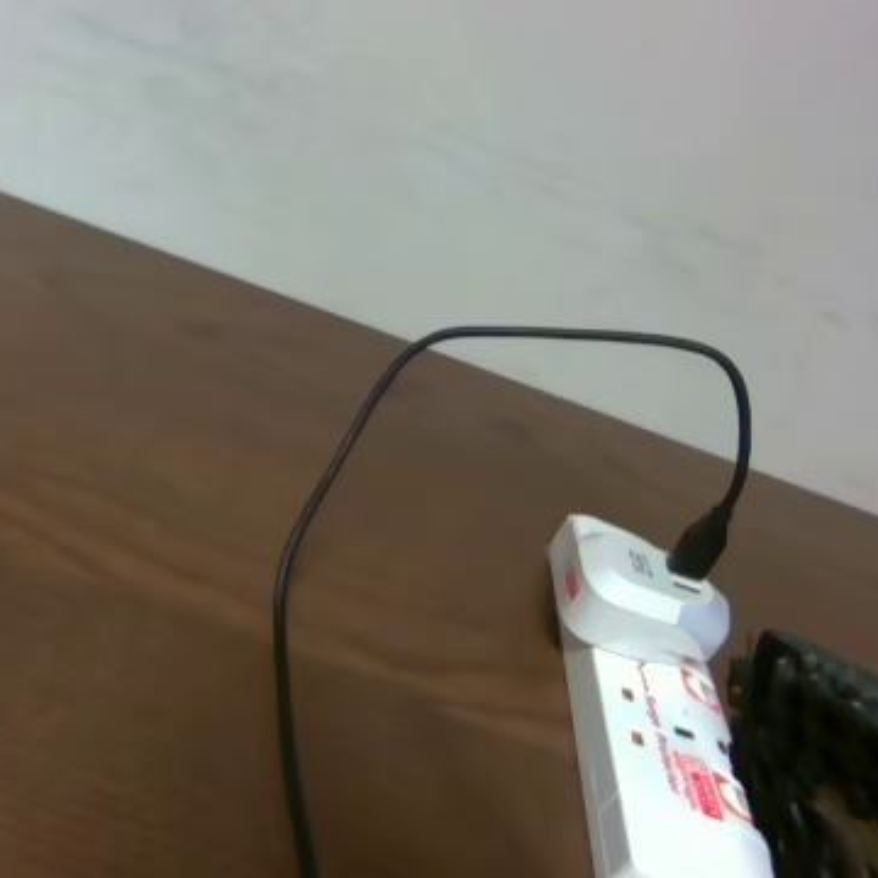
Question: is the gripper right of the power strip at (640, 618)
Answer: no

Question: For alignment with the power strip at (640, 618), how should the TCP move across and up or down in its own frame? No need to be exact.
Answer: right 13 centimeters and down 14 centimeters

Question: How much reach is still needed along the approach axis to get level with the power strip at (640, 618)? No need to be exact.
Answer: 20 centimeters

